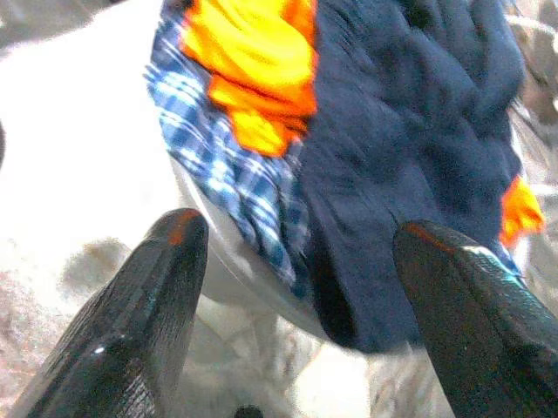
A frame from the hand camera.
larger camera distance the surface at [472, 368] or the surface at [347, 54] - the surface at [347, 54]
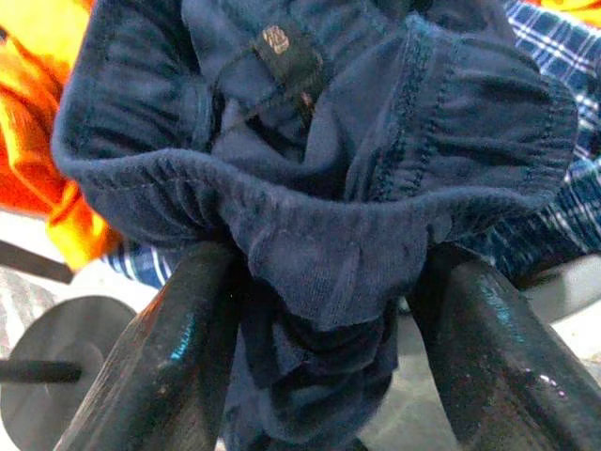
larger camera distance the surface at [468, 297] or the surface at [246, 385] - the surface at [246, 385]
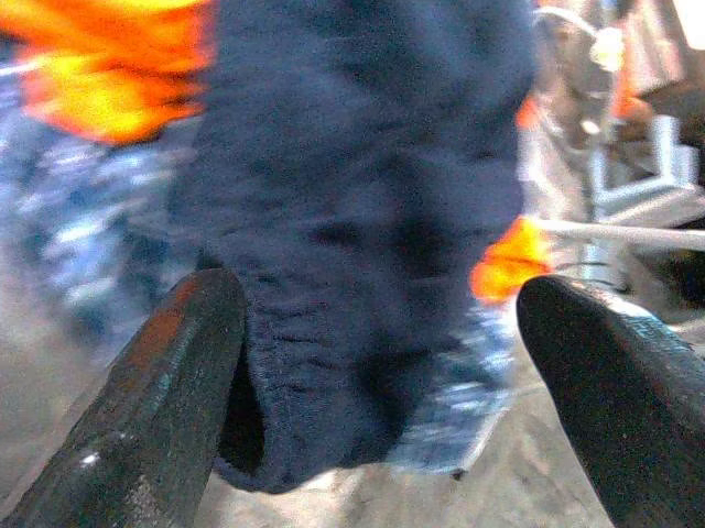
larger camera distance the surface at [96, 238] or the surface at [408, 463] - the surface at [408, 463]
